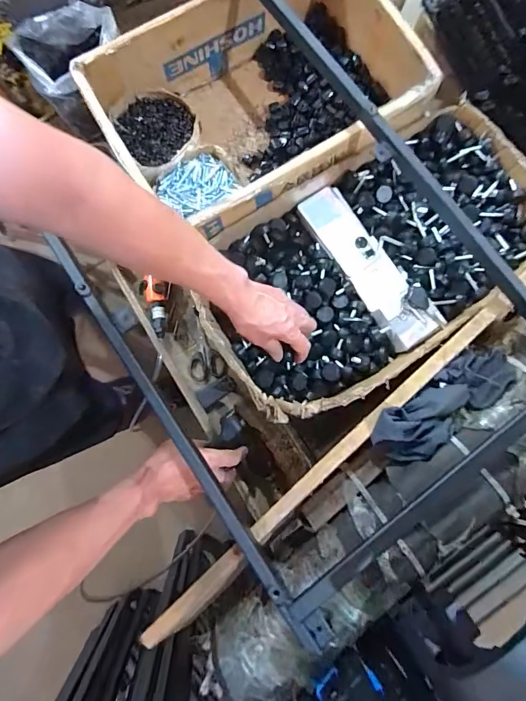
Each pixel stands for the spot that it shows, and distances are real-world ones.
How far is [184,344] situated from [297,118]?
0.50 metres

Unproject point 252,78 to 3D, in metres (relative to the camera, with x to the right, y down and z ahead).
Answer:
(-0.022, -0.596, 0.777)

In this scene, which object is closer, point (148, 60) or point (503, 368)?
point (503, 368)

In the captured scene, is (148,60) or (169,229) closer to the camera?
(169,229)

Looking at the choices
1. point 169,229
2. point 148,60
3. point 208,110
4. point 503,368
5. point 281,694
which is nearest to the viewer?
point 169,229

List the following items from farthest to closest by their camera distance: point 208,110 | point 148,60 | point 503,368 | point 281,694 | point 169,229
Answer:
point 208,110
point 148,60
point 503,368
point 281,694
point 169,229

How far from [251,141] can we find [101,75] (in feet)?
0.95

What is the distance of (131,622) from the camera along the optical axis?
1119mm

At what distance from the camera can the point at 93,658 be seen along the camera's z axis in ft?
3.37

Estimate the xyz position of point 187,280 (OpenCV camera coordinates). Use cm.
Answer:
(-9.2, -9.4, 48.1)

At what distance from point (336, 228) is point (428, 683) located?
593 mm

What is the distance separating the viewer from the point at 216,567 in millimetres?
537

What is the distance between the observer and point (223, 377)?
770 mm

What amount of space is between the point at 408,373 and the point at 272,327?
21.0 centimetres

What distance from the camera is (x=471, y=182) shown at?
0.67m

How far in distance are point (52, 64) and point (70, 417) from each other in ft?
2.21

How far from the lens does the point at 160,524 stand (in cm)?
138.2

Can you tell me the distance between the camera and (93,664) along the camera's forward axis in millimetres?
1011

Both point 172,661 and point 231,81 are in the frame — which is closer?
point 172,661

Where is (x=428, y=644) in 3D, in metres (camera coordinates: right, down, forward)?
(0.168, 0.289, 0.444)

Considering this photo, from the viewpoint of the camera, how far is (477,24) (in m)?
1.24

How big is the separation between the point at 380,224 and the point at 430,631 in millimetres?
558

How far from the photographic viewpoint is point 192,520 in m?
1.39
